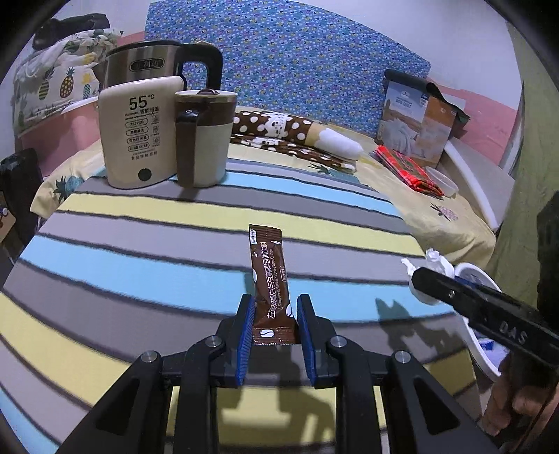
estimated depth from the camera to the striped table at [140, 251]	7 in
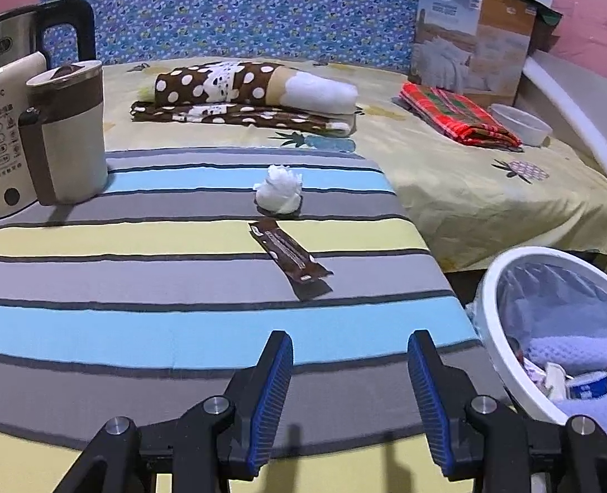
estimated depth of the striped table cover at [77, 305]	8 in
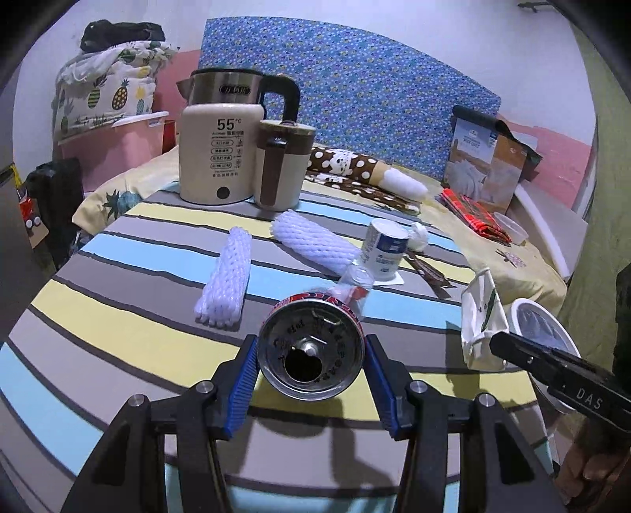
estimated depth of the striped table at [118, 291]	7 in
